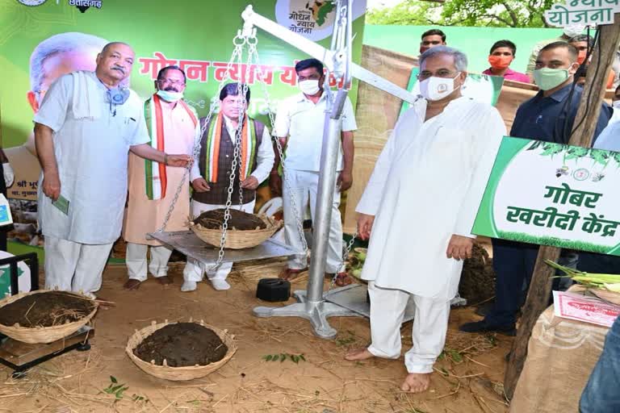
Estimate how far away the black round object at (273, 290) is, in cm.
425.0
